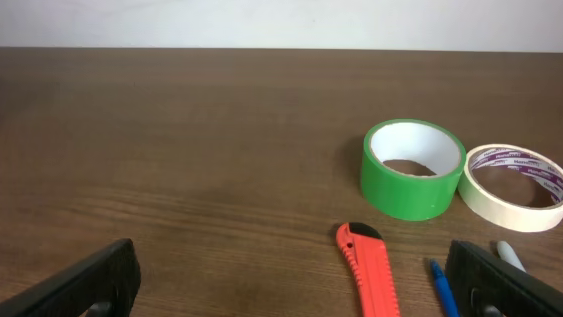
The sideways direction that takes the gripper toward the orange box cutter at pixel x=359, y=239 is right.
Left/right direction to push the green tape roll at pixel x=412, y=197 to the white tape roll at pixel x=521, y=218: right.
